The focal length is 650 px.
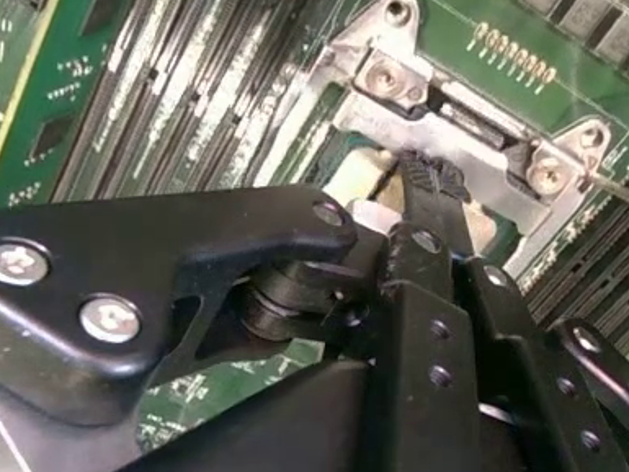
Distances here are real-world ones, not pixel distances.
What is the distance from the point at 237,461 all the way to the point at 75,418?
1.8cm

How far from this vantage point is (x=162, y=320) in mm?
75

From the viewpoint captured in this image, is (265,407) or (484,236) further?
(484,236)

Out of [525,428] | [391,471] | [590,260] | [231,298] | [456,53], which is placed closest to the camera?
[391,471]

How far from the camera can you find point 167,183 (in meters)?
0.163

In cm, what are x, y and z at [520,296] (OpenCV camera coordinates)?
(3.9, 1.2, 12.1)

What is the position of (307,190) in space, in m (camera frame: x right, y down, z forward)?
(-0.001, -0.008, 0.118)

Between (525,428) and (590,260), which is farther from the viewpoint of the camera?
(590,260)

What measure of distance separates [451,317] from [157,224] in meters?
0.044

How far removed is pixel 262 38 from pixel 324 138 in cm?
2.6

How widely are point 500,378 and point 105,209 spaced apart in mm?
62

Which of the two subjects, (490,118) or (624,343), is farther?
(624,343)

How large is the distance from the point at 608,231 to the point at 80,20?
5.11 inches

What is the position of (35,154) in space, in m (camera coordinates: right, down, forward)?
(-0.057, -0.017, 0.139)

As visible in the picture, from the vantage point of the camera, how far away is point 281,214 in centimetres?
10.6

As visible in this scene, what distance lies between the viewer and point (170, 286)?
0.264 ft

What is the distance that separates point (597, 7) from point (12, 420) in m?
0.127

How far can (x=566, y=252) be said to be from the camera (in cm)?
16.8

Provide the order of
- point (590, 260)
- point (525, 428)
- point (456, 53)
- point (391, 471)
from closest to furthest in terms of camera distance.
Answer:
point (391, 471)
point (525, 428)
point (456, 53)
point (590, 260)

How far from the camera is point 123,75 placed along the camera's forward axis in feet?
0.488

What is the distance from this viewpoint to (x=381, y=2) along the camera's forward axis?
137 mm

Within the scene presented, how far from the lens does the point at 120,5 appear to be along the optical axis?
0.134 m

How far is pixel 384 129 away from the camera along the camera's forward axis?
147 millimetres
